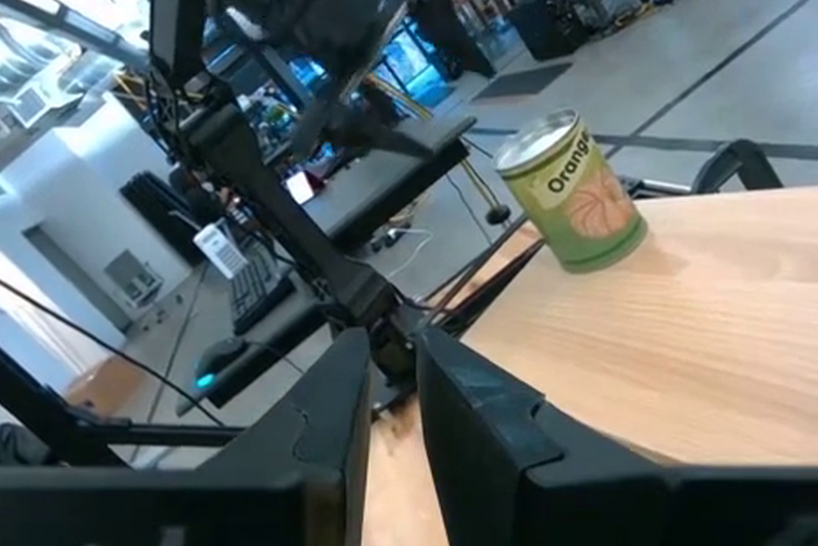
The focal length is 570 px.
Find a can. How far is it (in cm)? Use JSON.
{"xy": [550, 162], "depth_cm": 40.0}
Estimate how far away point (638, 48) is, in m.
3.825
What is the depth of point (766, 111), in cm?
226.0
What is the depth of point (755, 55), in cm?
268.5
